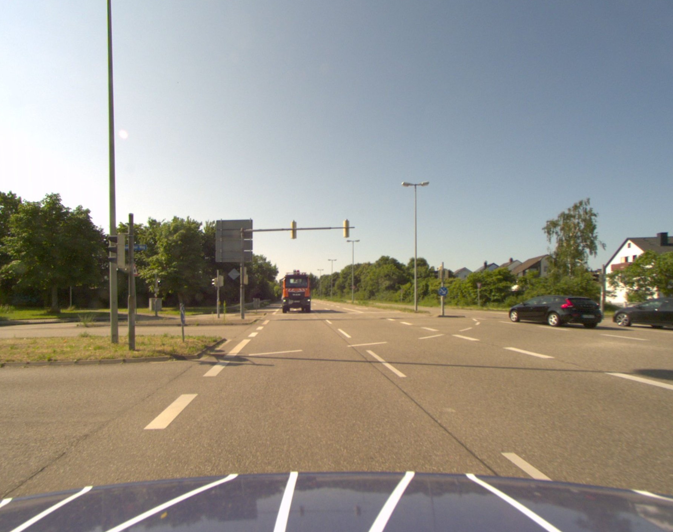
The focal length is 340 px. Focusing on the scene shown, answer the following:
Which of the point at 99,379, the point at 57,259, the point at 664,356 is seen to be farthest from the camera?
the point at 57,259

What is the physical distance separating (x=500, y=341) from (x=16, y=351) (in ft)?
48.4

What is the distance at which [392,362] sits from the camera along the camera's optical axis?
8149 millimetres

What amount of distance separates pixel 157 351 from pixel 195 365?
5.28 feet

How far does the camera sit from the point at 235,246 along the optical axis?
74.3ft

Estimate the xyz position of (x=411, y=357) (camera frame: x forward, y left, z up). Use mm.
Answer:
(8756, -1828, -2331)

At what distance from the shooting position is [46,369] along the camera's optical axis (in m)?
6.68

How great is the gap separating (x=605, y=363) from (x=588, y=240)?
4388cm

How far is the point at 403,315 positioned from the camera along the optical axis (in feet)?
78.9

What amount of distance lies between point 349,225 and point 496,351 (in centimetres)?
1511

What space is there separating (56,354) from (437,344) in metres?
11.0

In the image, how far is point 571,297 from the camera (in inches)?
1361

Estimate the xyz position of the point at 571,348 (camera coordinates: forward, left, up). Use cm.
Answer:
(1012, -632, -231)

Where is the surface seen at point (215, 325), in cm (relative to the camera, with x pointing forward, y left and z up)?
(1824, 683, -328)

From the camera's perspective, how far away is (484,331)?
1434 centimetres

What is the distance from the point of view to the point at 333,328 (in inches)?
630

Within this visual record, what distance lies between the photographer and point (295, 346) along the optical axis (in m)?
10.7

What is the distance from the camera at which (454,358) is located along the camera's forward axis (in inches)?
336

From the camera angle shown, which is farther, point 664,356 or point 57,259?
point 57,259

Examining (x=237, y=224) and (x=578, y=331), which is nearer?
(x=578, y=331)

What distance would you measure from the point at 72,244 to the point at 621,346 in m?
33.7

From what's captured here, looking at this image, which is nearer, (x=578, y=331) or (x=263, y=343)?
(x=263, y=343)

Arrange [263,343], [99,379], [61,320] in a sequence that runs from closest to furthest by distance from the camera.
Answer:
[99,379]
[263,343]
[61,320]
